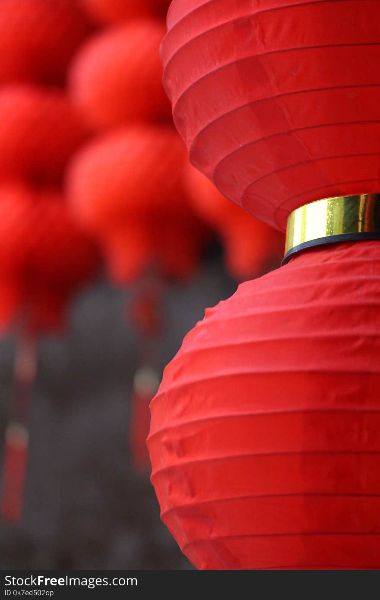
Prompt: Which is of larger size, the background red lantern located at (x=137, y=201) or the hanging lantern string located at (x=146, y=360)? Use a full sentence.
Response: Regardless of how they appear in the image, the bigger of the background red lantern located at (x=137, y=201) and the hanging lantern string located at (x=146, y=360) is the hanging lantern string.

Prompt: dist the background red lantern located at (x=137, y=201) to the hanging lantern string located at (x=146, y=360)? Give it in cm. Use a full sentence.
Response: The distance separating the background red lantern located at (x=137, y=201) and the hanging lantern string located at (x=146, y=360) is roughly 29 centimetres.

